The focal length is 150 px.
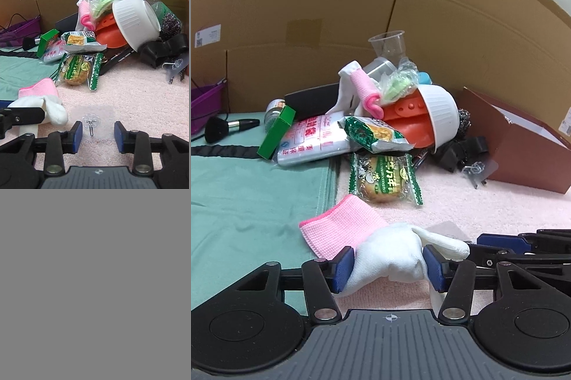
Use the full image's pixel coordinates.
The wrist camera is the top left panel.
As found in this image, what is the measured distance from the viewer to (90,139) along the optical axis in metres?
0.172

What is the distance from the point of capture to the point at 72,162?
154 mm

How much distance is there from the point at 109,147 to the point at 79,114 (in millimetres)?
66

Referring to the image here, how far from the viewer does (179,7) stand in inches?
11.87

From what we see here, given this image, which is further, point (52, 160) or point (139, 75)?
point (139, 75)

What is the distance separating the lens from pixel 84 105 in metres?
0.217

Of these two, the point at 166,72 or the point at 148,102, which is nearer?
the point at 148,102

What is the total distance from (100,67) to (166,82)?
0.115 metres

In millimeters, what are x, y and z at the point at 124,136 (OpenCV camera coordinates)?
(20, 28, 99)

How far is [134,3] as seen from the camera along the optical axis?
0.723 feet

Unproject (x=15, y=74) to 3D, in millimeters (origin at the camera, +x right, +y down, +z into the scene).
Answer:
(-201, -48, 344)

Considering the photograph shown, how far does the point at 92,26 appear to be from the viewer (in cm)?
28.0

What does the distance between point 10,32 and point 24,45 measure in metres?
0.108

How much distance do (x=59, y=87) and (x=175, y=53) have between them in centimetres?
21.2

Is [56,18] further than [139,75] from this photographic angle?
Yes

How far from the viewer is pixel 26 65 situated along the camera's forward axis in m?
0.375

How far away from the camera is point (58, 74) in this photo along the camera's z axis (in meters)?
0.261
